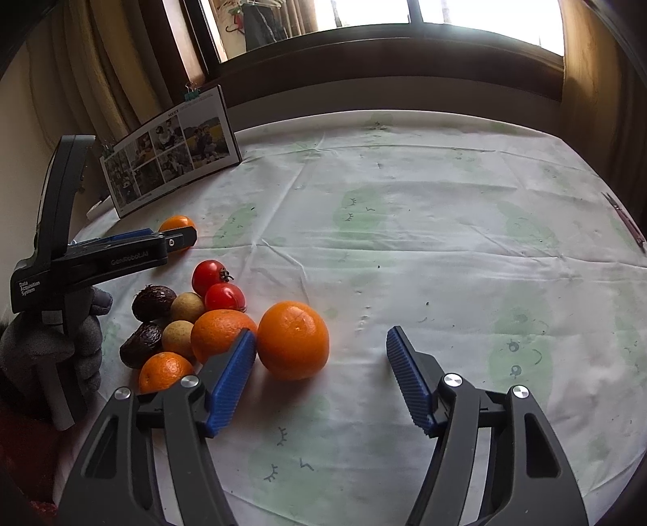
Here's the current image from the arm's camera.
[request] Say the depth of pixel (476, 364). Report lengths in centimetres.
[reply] 10.7 cm.
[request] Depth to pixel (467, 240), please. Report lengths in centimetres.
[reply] Roughly 16.4 cm.
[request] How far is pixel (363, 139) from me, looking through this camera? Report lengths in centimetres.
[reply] Looks like 31.4 cm.
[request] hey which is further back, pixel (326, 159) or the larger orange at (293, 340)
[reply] Pixel (326, 159) sits farther back.
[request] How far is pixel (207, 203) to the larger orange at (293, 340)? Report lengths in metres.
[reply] roughly 0.253 m
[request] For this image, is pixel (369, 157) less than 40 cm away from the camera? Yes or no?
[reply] yes
